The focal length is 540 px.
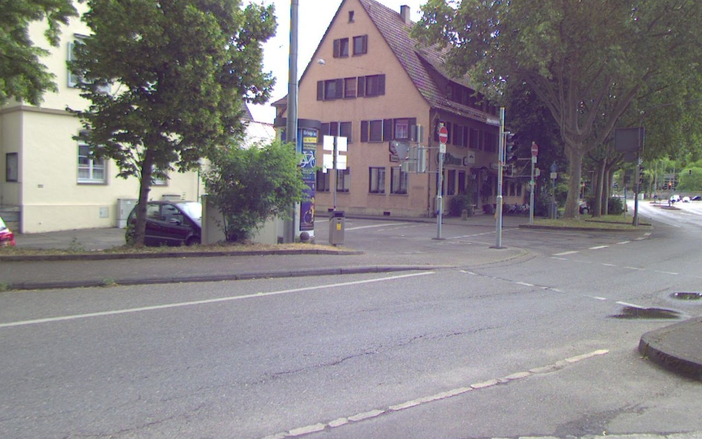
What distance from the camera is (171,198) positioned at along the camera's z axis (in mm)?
25135

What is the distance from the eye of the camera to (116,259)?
31.4ft

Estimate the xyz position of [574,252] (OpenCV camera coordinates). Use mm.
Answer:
(5980, 858, 14190)

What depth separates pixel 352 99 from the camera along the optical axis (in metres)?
35.0

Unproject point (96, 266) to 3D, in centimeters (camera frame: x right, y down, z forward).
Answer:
(-409, 73, 885)

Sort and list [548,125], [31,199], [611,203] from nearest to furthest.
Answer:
[31,199] < [548,125] < [611,203]

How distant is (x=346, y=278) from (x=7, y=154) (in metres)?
19.2

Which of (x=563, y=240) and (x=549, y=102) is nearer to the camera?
(x=563, y=240)

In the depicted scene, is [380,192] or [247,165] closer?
[247,165]

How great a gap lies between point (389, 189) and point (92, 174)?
17.1 metres

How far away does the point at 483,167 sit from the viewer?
39.7m

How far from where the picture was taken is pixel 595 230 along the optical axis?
22.9 metres

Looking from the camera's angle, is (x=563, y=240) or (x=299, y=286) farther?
(x=563, y=240)

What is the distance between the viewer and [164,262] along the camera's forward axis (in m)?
9.50

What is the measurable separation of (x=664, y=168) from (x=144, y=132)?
8212cm

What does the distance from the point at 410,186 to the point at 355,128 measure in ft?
18.1

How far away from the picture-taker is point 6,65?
42.4ft

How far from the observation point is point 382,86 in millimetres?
33601

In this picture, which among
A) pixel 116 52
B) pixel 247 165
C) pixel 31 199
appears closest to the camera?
pixel 116 52

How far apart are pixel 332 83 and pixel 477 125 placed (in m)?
11.1

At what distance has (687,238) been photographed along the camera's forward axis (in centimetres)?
1997

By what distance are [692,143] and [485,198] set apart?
25691 millimetres

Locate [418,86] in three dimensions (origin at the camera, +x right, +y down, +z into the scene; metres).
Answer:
(4.22, -7.90, 32.70)
